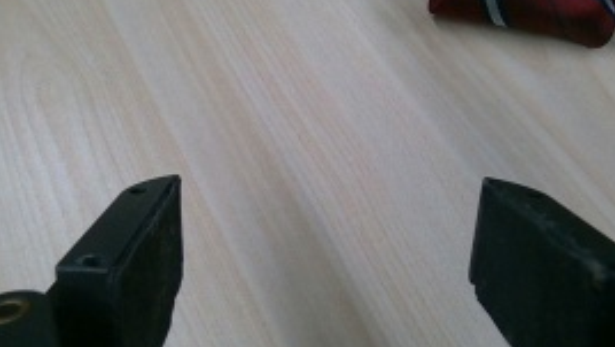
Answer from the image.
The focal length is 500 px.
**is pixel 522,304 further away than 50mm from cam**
yes

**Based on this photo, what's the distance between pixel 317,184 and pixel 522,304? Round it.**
about 10cm

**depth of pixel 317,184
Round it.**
about 18cm

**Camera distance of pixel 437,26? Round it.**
about 19cm

